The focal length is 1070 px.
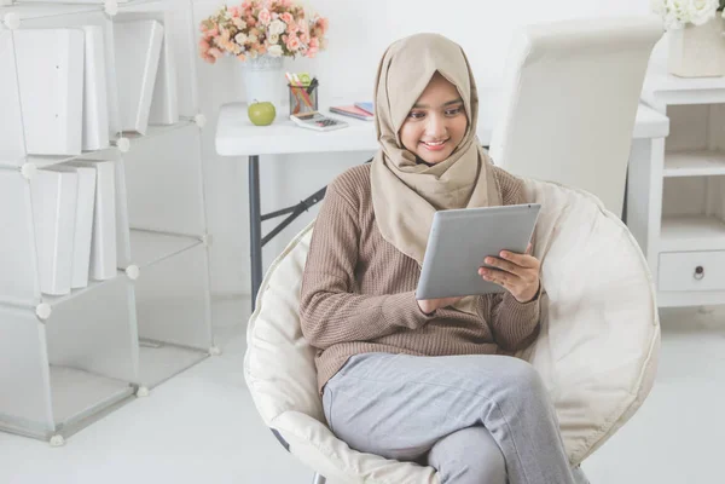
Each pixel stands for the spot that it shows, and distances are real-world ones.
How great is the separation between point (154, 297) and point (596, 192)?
158cm

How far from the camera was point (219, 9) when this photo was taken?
3.39 m

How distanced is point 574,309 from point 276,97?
1518 mm

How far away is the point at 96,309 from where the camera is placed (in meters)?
3.26

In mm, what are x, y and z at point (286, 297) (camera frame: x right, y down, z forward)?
(-137, 100, 1944)

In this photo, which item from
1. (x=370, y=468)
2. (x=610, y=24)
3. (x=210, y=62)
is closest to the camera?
(x=370, y=468)

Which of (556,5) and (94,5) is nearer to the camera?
(94,5)

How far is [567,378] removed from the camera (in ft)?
5.87

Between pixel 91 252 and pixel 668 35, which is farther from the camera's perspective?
pixel 668 35

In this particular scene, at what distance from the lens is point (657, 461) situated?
8.32 feet

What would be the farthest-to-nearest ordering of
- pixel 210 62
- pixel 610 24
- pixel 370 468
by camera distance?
pixel 210 62
pixel 610 24
pixel 370 468

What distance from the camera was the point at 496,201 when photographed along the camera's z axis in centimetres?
194

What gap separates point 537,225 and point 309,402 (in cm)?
53

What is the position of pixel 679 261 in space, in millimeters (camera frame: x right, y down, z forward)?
(926, 58, 3137)

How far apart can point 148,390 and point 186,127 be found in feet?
2.86

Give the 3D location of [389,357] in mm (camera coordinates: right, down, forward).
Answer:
(45, 190, 1765)

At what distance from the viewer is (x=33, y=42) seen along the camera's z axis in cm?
263

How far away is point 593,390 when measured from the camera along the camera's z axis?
1.73 meters

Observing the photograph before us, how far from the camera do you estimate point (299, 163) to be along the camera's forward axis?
356 centimetres

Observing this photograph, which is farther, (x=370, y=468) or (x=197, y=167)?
(x=197, y=167)

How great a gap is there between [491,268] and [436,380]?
0.65 feet

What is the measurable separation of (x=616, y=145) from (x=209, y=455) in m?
1.27

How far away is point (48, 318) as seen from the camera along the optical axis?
10.3 feet
